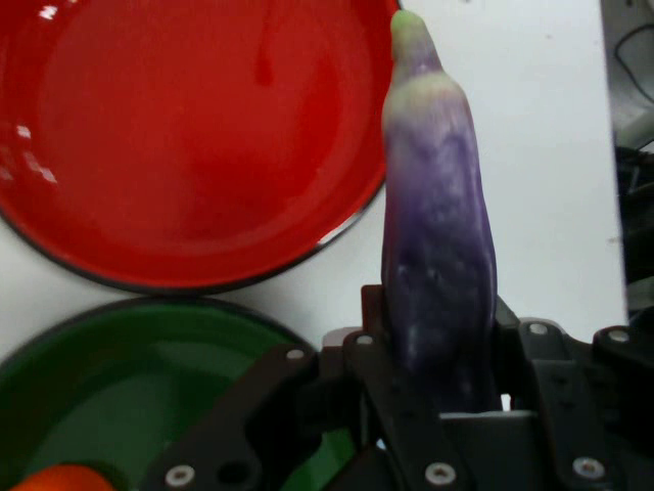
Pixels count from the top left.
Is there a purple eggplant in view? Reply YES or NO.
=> YES.
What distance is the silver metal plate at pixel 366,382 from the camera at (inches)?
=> Not found.
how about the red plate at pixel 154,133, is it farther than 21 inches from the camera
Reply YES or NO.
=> NO.
